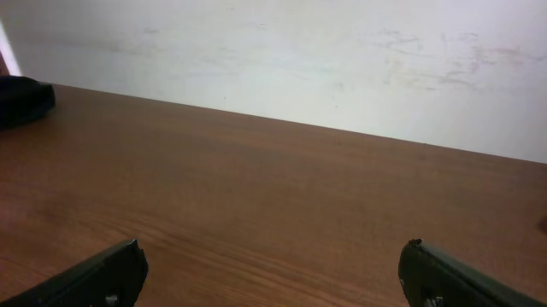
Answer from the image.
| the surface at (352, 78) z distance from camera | 22.3 inches. |
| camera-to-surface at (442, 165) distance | 19.7 inches. |
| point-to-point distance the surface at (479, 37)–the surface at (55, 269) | 27.1 inches. |
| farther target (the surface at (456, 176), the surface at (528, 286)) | The surface at (456, 176). |
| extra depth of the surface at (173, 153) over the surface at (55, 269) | 8.5 inches. |
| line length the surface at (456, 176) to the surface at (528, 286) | 8.3 inches. |
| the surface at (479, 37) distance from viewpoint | 18.6 inches. |
